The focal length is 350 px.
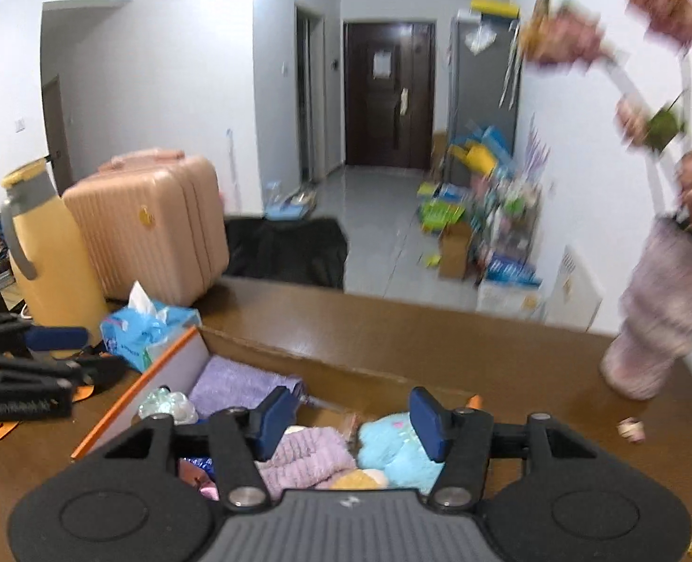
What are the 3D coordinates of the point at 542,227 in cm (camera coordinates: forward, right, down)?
(156.1, 98.4, -28.8)

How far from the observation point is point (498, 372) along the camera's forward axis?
0.41 m

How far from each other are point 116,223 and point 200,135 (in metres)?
2.52

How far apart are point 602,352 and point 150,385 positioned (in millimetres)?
614

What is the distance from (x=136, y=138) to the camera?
268.4 centimetres

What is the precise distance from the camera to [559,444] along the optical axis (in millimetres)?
72

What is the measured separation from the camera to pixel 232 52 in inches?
84.50

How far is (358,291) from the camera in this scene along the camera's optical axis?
6.453 feet

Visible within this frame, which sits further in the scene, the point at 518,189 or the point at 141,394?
the point at 518,189

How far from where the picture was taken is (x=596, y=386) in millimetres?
371

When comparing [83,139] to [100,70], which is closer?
[100,70]

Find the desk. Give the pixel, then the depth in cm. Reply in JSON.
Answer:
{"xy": [445, 339], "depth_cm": 46.6}

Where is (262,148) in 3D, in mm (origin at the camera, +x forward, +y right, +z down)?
(2619, -662, -1065)

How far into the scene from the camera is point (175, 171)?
44.4 cm

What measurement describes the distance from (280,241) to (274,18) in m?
2.38

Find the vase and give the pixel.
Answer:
(665,316)

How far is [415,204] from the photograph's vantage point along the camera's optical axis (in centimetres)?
322.5

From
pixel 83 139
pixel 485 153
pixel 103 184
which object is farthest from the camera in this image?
pixel 83 139

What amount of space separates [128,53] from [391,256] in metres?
3.04
